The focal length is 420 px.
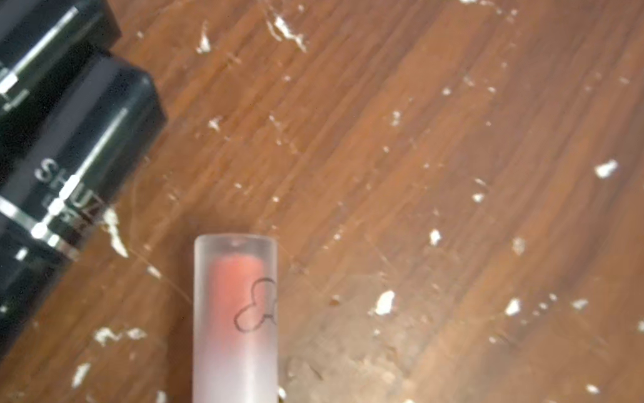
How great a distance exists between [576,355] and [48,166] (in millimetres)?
145

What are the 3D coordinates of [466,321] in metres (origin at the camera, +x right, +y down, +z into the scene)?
(0.038, 0.031, 0.124)

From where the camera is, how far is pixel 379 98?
0.128 m

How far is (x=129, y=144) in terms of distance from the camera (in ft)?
0.272

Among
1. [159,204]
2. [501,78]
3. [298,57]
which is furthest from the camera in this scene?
[501,78]

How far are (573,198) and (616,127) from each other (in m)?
0.027

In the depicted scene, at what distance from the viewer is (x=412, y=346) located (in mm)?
116

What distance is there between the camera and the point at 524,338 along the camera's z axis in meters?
0.129

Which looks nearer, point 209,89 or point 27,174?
point 27,174

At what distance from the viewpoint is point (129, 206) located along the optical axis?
0.316ft

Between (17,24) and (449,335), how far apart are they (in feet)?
0.402

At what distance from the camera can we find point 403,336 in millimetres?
116

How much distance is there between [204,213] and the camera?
10.3 centimetres

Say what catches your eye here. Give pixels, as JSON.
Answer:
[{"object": "frosted pink lipstick", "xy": [234, 374]}]

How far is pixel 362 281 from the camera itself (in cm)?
11.5

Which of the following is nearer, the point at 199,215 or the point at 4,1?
the point at 4,1

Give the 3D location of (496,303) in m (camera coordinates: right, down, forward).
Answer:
(0.046, 0.027, 0.128)

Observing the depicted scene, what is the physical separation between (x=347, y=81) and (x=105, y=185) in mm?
72
